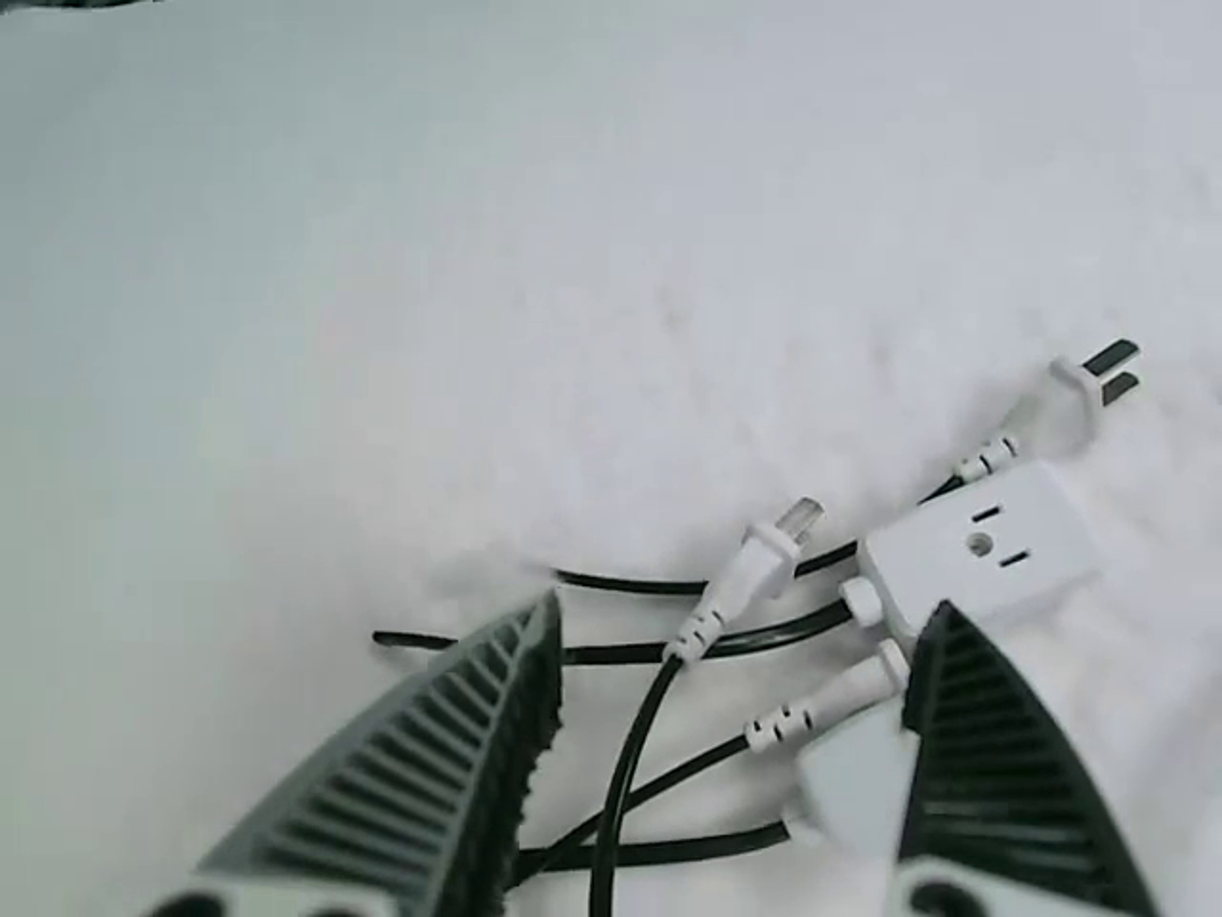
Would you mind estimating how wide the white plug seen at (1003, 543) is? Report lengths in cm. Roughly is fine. 3 cm.
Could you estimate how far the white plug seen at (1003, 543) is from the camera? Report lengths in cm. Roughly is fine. 20 cm.
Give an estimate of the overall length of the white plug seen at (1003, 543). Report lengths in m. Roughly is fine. 0.05 m.
